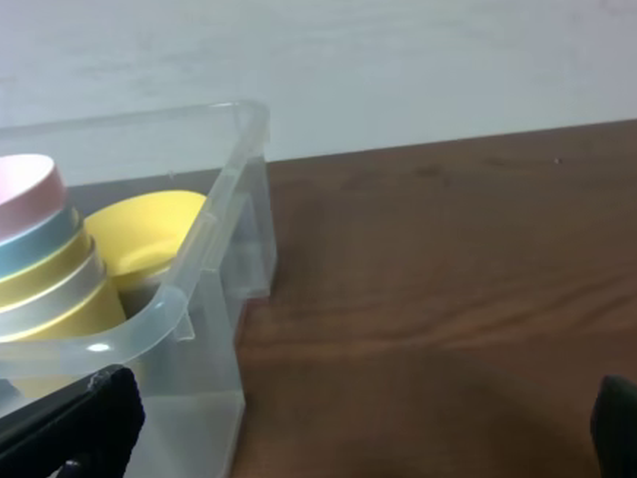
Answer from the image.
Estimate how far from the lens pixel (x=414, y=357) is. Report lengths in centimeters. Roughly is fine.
It's about 31 cm away.
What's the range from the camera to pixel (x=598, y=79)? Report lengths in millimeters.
The camera is 546 mm from pixel (x=598, y=79).
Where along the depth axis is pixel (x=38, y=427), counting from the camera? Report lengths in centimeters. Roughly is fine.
It's roughly 7 cm from the lens.
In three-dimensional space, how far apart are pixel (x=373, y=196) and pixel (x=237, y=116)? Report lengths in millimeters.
roughly 176 mm
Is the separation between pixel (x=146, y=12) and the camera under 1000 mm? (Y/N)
Y.
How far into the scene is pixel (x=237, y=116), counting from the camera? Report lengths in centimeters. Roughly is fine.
Depth: 39 cm.
